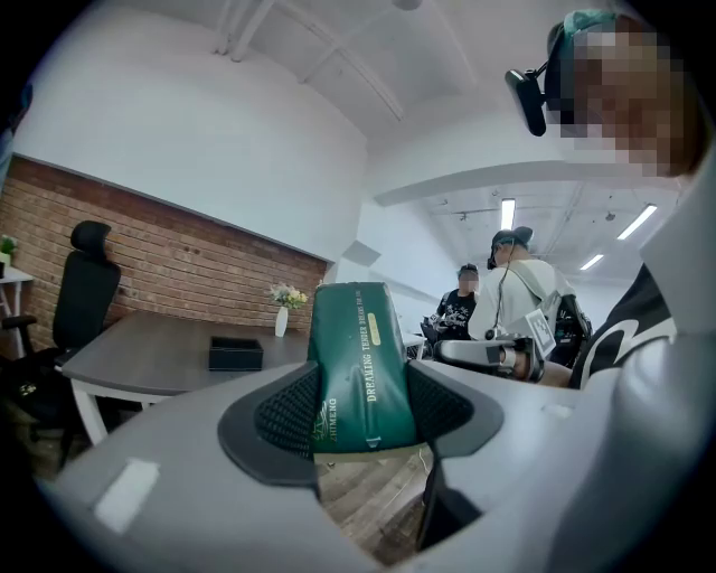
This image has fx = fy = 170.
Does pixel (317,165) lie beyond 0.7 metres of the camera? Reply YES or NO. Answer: YES
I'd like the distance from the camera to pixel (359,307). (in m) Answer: 0.11 metres
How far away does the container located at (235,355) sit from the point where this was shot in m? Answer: 0.51 metres
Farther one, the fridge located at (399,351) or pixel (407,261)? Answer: fridge not found
